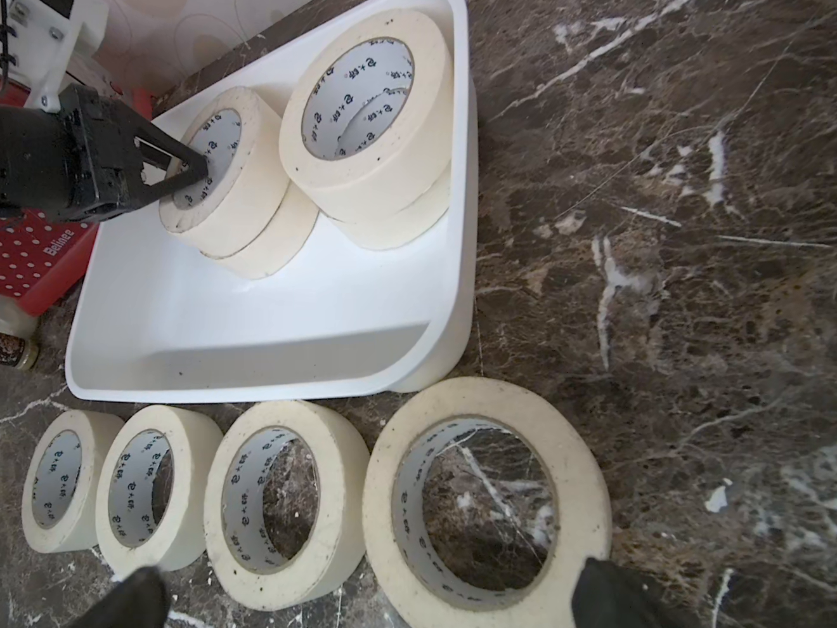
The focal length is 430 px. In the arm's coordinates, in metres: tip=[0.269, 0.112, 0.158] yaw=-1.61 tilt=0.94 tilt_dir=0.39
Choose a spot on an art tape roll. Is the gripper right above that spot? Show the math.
Art tape roll: pixel (488, 626)
Where the gripper would land: (521, 548)
Gap right in the picture ≈ -0.010 m
Gap up in the picture ≈ -0.027 m
Picture right, in the arm's axes = (cos(yaw), sin(yaw)) = (cos(-1.61), sin(-1.61)) = (-0.039, -0.999)
Picture up, in the arm's axes = (-sin(yaw), cos(yaw)) = (0.999, -0.039)
Move = gap right * picture right + gap up * picture up = -0.010 * (-0.039, -0.999) + (-0.027) * (0.999, -0.039) = (-0.027, 0.011) m
New position = tip + move = (0.269, 0.112) + (-0.027, 0.011) = (0.242, 0.123) m
Length of the move = sqrt((-0.027)^2 + 0.011^2) = 0.029 m
Lined up (within 0.02 m)? 0.029 >= 0.02, so no
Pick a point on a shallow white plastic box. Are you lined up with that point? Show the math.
Shallow white plastic box: pixel (357, 322)
Where the gripper would land: (521, 548)
Gap right in the picture ≈ -0.098 m
Gap up in the picture ≈ 0.134 m
Picture right, in the arm's axes = (cos(yaw), sin(yaw)) = (cos(-1.61), sin(-1.61)) = (-0.039, -0.999)
Picture up, in the arm's axes = (-sin(yaw), cos(yaw)) = (0.999, -0.039)
Move = gap right * picture right + gap up * picture up = -0.098 * (-0.039, -0.999) + 0.134 * (0.999, -0.039) = (0.138, 0.093) m
New position = tip + move = (0.269, 0.112) + (0.138, 0.093) = (0.407, 0.205) m
Length of the move = sqrt(0.138^2 + 0.093^2) = 0.166 m
Lined up (within 0.02 m)? 0.166 >= 0.02, so no
